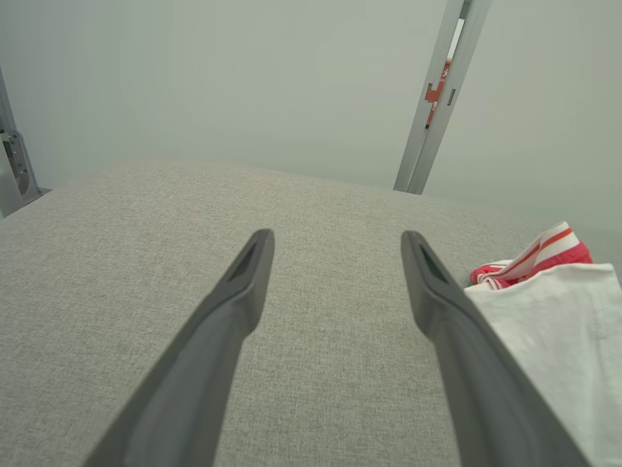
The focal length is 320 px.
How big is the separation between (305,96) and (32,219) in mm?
544

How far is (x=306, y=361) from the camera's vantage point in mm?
217

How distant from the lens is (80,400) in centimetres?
18.3

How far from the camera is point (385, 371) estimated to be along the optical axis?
0.711 ft

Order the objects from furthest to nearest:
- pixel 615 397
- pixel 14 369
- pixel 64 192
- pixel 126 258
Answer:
pixel 64 192
pixel 126 258
pixel 14 369
pixel 615 397

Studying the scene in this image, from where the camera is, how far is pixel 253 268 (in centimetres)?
9.0

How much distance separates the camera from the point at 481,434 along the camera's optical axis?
5.4 cm

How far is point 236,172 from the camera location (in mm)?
458

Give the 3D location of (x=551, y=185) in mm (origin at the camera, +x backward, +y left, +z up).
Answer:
(-753, -603, 121)

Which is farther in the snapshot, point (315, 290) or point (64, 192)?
point (64, 192)

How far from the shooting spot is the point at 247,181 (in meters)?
0.43

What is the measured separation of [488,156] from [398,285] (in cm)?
61.0

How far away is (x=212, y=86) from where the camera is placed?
2.286 feet

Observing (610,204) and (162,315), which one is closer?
(162,315)

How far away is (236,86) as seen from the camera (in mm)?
692

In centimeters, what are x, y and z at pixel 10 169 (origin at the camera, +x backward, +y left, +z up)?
(-62.9, 60.4, 12.8)

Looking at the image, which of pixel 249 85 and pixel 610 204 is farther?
pixel 610 204

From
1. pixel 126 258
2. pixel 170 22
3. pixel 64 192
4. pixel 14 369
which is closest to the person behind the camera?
pixel 14 369

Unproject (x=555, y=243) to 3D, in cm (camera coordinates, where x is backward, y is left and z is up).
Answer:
(-20.5, -16.6, -0.7)

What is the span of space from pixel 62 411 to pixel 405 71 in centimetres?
73.0

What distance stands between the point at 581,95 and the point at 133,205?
880 mm

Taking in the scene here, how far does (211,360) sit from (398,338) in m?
0.20

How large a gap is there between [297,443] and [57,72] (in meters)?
0.91
